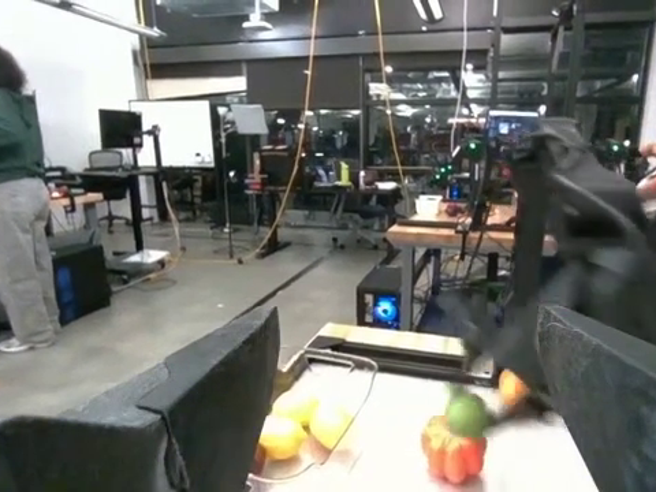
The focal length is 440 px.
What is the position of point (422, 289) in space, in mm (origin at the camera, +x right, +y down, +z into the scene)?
(612, 275, 2789)

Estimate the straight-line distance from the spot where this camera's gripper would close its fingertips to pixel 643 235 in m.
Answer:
0.377

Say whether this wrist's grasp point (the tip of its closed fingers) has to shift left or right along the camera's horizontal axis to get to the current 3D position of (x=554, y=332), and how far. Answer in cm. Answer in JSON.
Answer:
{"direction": "right", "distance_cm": 3.0}

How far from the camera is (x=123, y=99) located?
17.625ft

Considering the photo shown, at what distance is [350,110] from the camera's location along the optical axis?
4.959 m

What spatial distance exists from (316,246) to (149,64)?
2.987 metres

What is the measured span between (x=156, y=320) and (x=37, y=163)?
1.283 meters

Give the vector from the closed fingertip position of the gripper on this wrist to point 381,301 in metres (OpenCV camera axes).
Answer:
(0.275, 0.277, 2.254)

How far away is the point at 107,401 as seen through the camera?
0.213ft

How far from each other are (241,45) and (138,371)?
401.8cm

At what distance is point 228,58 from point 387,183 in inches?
95.34

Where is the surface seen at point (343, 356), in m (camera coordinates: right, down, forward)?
(0.032, 0.209, 0.840)

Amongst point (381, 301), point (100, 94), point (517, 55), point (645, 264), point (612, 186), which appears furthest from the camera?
point (100, 94)

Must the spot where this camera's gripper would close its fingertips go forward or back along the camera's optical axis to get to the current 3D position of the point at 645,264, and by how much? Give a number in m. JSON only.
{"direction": "forward", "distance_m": 0.204}

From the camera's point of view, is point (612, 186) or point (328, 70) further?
point (328, 70)

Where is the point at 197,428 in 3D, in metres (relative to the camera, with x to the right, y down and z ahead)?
(-0.020, 0.028, 0.069)

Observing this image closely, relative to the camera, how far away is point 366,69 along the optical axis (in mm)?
4958

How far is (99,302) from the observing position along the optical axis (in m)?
3.532

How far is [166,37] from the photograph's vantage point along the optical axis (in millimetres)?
5427

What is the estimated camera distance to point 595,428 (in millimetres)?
78

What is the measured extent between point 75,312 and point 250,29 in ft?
11.866

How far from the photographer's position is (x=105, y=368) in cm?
261.7

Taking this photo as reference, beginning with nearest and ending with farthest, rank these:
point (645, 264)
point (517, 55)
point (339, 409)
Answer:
point (645, 264), point (339, 409), point (517, 55)

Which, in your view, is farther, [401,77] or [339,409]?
[401,77]

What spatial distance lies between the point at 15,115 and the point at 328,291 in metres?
2.390

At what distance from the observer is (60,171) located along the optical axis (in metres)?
3.696

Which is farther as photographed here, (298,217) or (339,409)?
(298,217)
